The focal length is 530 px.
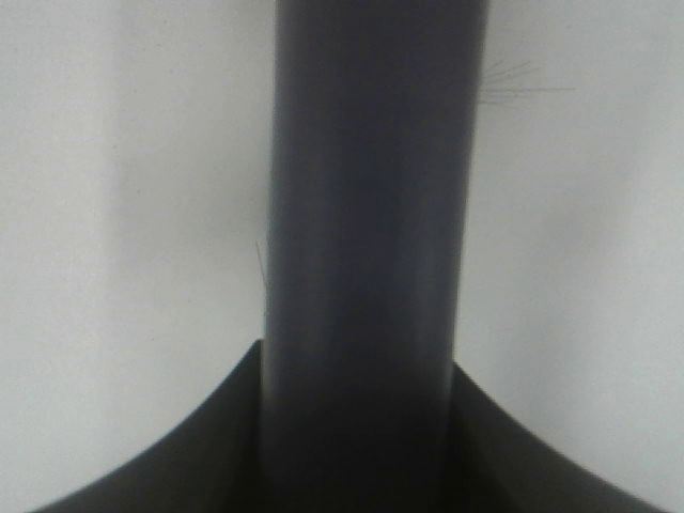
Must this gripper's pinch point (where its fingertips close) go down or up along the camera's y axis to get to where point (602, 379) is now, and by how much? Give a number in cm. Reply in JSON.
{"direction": "down", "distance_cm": 2.7}

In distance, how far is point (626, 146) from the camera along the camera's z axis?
19.0 cm

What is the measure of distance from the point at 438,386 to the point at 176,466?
0.149ft

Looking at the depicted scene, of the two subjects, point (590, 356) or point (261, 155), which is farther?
point (590, 356)

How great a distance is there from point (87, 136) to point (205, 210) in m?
0.039

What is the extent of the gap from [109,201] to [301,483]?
112 mm

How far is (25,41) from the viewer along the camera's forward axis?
14.6 cm

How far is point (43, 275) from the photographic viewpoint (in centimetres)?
16.6

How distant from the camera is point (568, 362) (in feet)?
0.704

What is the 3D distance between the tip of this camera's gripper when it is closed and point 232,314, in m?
0.072

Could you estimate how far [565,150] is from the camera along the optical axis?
0.186 m

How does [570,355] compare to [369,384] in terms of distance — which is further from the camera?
[570,355]

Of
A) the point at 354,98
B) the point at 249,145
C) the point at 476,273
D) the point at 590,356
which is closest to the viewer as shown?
the point at 354,98

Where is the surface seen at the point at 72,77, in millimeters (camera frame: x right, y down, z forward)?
(-76, -45, 151)

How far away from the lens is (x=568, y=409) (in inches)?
8.73

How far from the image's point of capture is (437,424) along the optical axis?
0.288 feet

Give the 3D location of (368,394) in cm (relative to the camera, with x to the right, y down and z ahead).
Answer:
(0.4, 2.5, 8.4)

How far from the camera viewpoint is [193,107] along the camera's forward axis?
0.522 feet

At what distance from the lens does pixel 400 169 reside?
84 mm

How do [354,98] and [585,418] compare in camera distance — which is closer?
[354,98]

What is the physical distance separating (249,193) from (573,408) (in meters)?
0.159

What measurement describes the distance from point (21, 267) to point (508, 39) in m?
0.166

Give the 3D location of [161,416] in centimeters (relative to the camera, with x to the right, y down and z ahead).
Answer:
(-6.3, 6.2, 18.7)

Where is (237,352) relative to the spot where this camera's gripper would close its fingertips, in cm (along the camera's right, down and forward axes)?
(-3.7, 0.8, 6.5)

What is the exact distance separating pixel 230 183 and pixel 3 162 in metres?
0.063

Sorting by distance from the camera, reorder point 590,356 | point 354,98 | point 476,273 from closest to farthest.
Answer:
point 354,98 → point 476,273 → point 590,356

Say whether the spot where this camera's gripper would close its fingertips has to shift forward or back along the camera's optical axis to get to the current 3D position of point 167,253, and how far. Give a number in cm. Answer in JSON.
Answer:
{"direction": "forward", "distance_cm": 5.1}
